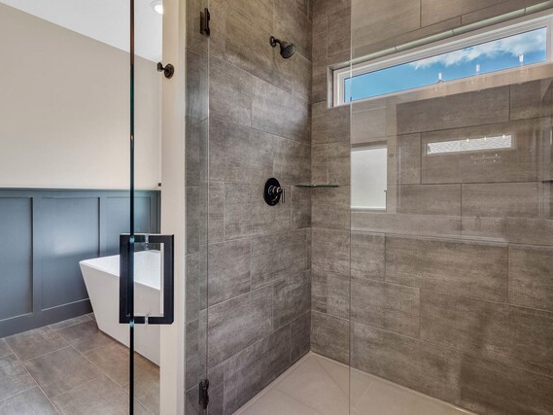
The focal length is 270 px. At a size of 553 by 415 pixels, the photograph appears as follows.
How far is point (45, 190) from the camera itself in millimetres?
2186

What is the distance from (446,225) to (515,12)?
1.14 metres

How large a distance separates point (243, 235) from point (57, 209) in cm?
185

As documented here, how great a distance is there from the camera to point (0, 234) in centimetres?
201

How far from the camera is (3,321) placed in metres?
2.01

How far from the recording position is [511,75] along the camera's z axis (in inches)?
53.0

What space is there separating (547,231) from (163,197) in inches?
69.8

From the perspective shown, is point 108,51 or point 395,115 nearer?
point 395,115

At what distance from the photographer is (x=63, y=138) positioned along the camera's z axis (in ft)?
7.58

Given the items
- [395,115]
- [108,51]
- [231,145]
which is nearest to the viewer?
[231,145]

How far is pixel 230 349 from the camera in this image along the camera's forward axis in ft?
4.53

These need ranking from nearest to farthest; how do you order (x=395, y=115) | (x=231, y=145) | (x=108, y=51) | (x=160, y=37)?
(x=160, y=37) → (x=231, y=145) → (x=395, y=115) → (x=108, y=51)

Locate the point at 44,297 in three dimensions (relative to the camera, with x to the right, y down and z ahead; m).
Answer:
(-1.89, 0.74, 2.17)

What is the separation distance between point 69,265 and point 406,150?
2.79m

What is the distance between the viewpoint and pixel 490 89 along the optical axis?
1.39 metres

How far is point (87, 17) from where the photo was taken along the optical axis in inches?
82.6

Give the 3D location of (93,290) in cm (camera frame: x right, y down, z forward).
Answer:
(-143, 64, 208)

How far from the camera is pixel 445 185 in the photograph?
1517 mm

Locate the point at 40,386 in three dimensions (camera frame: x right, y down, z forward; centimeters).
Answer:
(-138, 104, 155)

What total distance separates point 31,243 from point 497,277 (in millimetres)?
3187

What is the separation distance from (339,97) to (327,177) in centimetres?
58

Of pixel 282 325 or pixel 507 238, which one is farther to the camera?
pixel 282 325
